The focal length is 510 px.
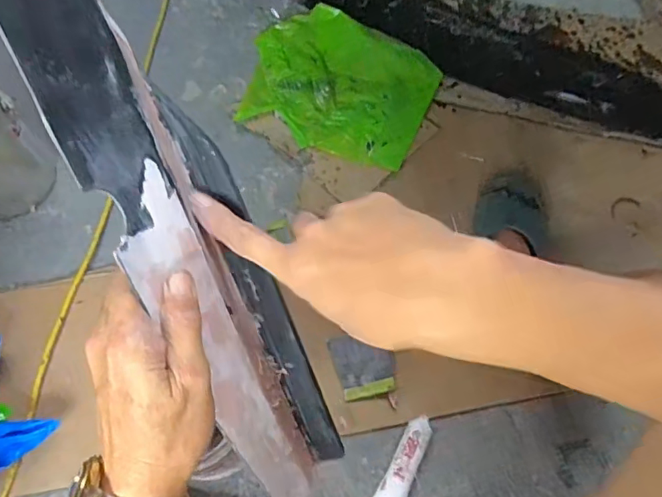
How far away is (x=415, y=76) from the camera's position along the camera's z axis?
3.338 ft

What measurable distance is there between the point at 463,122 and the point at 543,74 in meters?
0.20

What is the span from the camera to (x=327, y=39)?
106.2 centimetres

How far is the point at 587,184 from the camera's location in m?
0.96

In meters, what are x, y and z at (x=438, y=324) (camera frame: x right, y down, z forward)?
(0.048, 0.034, 0.231)

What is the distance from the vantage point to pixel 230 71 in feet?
3.53

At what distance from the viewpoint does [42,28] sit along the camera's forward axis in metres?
0.24

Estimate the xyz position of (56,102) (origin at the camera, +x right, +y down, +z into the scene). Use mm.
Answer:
(-128, -68, 241)

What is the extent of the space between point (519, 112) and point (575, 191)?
0.657 ft

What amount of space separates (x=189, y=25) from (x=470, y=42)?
1.993 ft

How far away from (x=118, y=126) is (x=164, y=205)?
0.05 metres

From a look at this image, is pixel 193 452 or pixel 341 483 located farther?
pixel 341 483

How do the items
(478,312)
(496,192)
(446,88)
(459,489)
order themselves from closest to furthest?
(478,312), (459,489), (496,192), (446,88)

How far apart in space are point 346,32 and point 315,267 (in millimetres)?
913

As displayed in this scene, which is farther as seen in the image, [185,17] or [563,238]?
[185,17]

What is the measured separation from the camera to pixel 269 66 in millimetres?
1052

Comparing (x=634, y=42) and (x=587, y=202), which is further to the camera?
(x=634, y=42)

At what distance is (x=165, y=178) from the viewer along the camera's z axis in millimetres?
290

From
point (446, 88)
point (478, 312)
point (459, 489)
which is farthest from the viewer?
point (446, 88)

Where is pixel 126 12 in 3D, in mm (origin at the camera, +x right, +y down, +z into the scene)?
(-498, -575, 1264)

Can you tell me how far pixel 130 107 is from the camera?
10.91 inches

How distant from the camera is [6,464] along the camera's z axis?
71.5 centimetres

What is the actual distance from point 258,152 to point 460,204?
0.39 m
